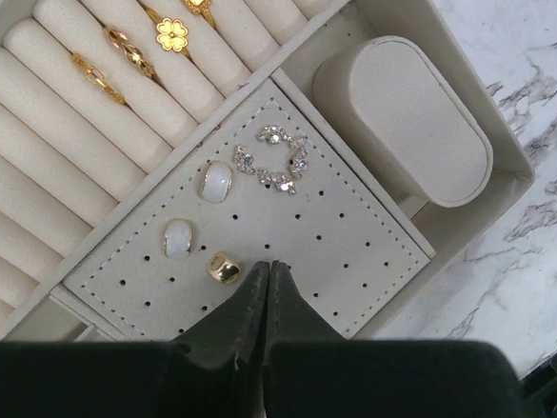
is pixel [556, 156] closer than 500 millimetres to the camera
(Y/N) Y
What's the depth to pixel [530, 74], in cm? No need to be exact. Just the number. 24
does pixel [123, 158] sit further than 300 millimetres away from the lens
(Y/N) N
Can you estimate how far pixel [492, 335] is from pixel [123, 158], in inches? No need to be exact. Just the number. 11
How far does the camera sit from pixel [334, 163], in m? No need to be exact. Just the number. 0.15
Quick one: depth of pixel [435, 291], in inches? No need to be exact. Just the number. 11
